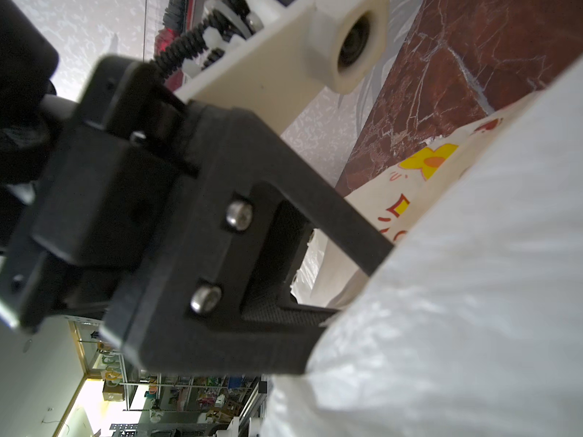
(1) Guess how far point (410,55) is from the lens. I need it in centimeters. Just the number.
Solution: 38.4
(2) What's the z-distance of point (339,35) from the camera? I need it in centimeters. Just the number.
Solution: 8.9
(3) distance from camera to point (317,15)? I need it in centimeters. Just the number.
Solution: 8.7
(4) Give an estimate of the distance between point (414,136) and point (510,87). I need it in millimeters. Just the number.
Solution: 119
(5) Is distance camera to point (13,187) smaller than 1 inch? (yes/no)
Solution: No.
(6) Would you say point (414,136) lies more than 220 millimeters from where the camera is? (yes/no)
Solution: Yes.
